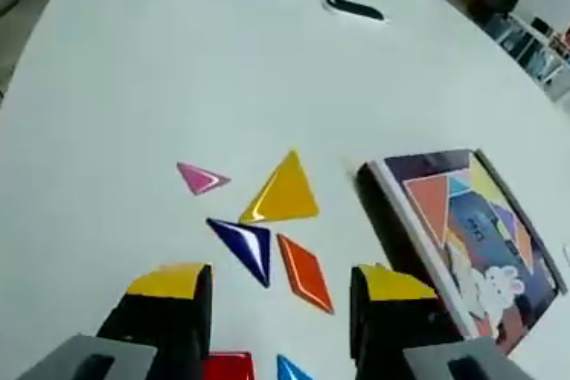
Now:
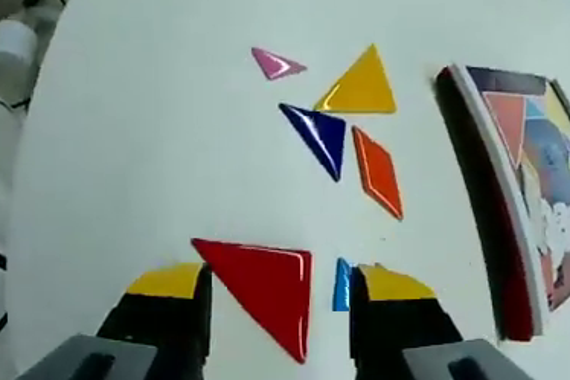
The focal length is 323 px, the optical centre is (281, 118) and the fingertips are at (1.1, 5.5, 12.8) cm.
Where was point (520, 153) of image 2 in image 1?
[445, 232]
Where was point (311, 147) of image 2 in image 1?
[240, 257]
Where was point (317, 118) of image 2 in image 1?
[243, 229]
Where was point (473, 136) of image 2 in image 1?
[396, 227]
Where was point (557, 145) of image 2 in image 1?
[484, 214]
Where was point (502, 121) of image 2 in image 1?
[424, 206]
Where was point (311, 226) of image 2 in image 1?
[247, 330]
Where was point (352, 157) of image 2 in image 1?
[280, 263]
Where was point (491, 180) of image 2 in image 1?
[417, 265]
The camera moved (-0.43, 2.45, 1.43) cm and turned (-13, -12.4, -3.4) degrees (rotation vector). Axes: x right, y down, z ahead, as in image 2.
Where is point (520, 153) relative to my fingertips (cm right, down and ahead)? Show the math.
In image 1: (445, 232)
Lens distortion: too large to triangulate
Estimated depth ≈ 18.5 cm
Right of the camera ≈ 17.2 cm
Down from the camera ≈ 2.5 cm
Offset = (right, down, depth) − fingertips = (17.2, 2.5, 18.5) − (1.1, 5.5, 12.8) = (16.1, -3.0, 5.7) cm
Would closing now pinch that exact spot? no
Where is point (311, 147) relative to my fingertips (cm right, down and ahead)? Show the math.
In image 1: (240, 257)
Lens distortion: too large to triangulate
Estimated depth ≈ 18.3 cm
Right of the camera = (x − centre x) × depth / focal length = (311 − 281) × 18.3 / 323 = 1.7 cm
Down from the camera = (y − centre y) × depth / focal length = (147 − 118) × 18.3 / 323 = 1.6 cm
Offset = (right, down, depth) − fingertips = (1.7, 1.6, 18.3) − (1.1, 5.5, 12.8) = (0.6, -3.9, 5.5) cm
Would closing now pinch that exact spot? no
